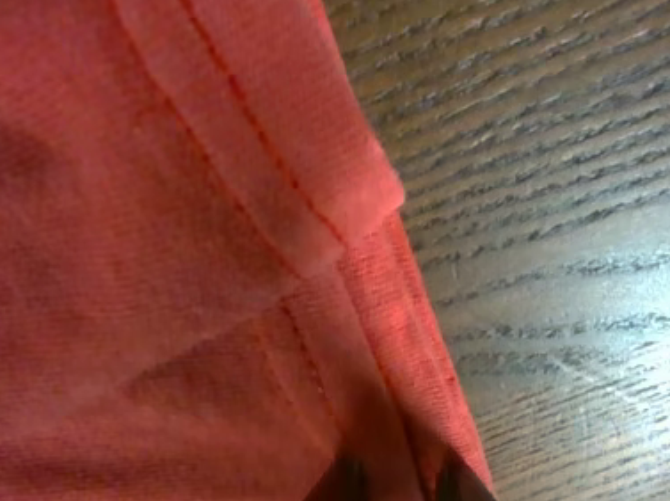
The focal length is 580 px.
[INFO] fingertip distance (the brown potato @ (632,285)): Not visible
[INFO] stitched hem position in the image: (370,318)
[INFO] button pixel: Not visible
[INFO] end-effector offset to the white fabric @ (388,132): No white fabric in this image
